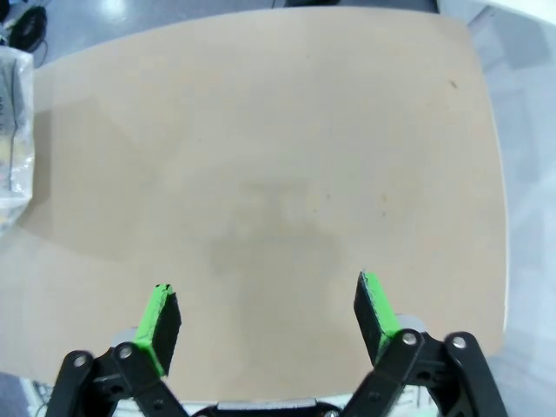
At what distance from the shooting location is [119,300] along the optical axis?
42.8cm

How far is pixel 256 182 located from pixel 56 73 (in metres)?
0.447

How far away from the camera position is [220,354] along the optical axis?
42.5 cm

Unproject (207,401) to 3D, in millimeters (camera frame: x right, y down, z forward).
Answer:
(-111, 291, 421)

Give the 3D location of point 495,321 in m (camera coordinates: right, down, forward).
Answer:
(0.378, 0.185, 0.434)

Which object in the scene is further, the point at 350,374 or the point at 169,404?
the point at 350,374

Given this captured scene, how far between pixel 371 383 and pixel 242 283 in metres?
0.364

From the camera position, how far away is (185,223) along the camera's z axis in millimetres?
431

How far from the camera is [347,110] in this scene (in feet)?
1.430

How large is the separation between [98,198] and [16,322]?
1.062 ft

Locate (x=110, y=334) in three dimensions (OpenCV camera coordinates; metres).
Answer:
(-0.266, 0.189, 0.425)

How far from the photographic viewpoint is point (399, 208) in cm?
43.3

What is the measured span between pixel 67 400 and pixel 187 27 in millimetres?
529

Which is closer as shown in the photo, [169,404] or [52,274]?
[169,404]

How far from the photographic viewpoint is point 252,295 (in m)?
0.428

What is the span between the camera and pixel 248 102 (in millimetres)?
436

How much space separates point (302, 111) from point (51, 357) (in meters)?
0.603

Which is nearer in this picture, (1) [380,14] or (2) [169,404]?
(2) [169,404]

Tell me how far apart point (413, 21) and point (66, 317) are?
2.561ft

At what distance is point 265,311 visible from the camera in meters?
0.428

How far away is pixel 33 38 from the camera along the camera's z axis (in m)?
1.294
